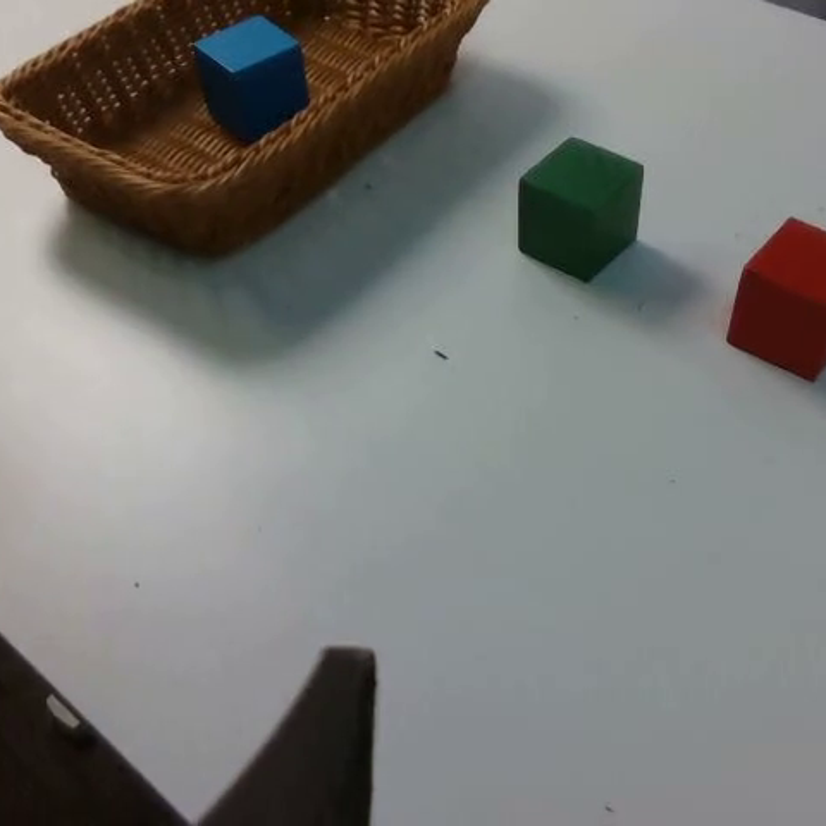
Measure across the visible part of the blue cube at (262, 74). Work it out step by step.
True size: about 7.1 cm
Opposite edges: (204, 100), (302, 57)
Size in pixels = sqrt((302 - 204)^2 + (100 - 57)^2) = 107 px
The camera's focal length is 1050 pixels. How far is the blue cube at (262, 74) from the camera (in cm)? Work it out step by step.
Distance = focal length * true size / size in pixels = 1050 * 7.1 / 107 = 69.7 cm
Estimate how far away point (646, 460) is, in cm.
51.2
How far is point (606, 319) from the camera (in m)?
0.58
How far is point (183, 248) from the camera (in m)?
0.63
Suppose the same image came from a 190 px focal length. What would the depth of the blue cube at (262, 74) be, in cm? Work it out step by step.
Distance = focal length * true size / size in pixels = 190 * 7.1 / 107 = 12.6 cm
